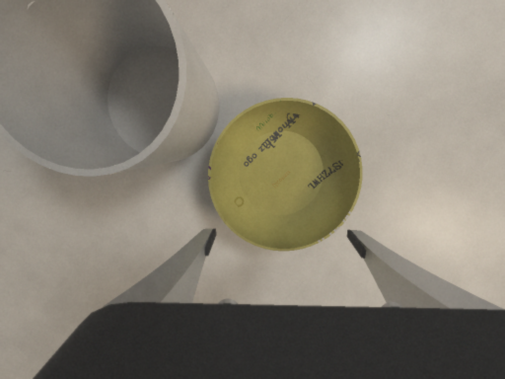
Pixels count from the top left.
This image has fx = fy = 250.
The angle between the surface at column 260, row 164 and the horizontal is 0°.
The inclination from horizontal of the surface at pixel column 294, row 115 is 51°.
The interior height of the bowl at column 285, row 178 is 3 cm.
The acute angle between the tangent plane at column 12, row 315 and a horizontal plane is 0°.
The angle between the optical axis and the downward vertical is 10°.
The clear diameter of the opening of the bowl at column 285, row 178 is 10 cm.
